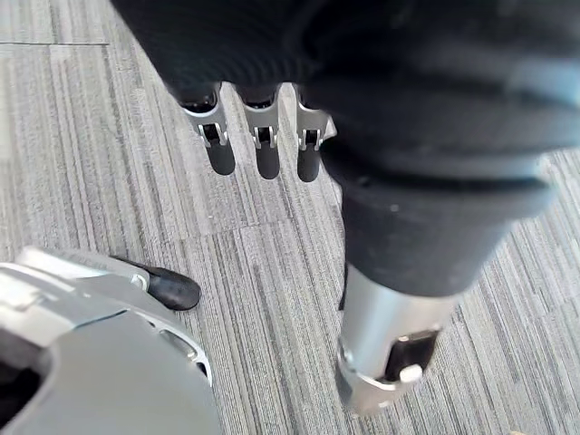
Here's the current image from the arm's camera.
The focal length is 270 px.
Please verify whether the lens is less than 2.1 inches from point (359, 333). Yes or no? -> no
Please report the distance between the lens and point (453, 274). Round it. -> 2 inches
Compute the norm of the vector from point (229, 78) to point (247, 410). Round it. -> 24 inches
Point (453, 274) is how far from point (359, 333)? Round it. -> 1 inch
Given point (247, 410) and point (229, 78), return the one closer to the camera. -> point (229, 78)
